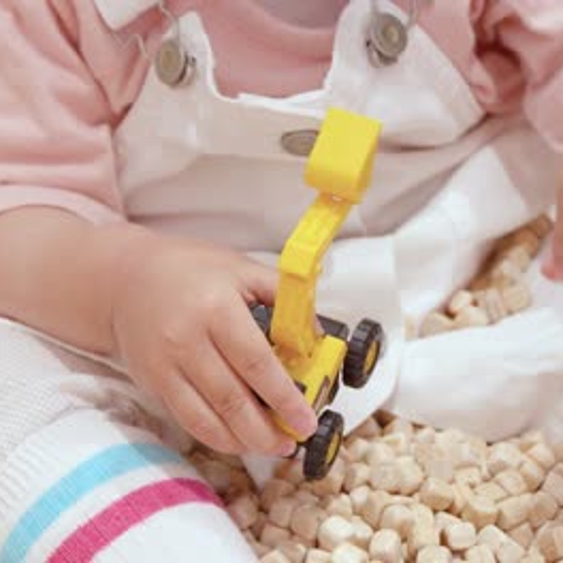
the toy tractor wheel at <363, 352> range from camera:
828 millimeters.
the spot at <82, 374> depth value:
887 millimeters.
distance camera to the spot at <22, 333>:
906 millimeters.
the spot at <9, 11> depth:
924 millimeters.
